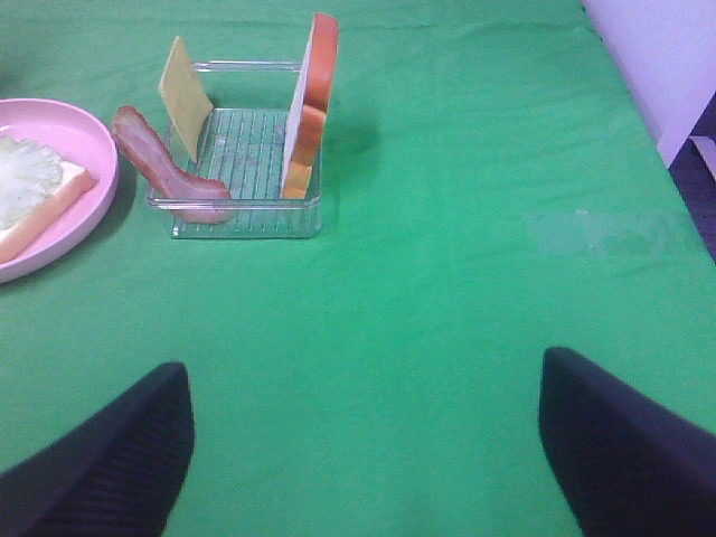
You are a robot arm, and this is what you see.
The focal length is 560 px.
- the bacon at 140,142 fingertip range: 37 cm
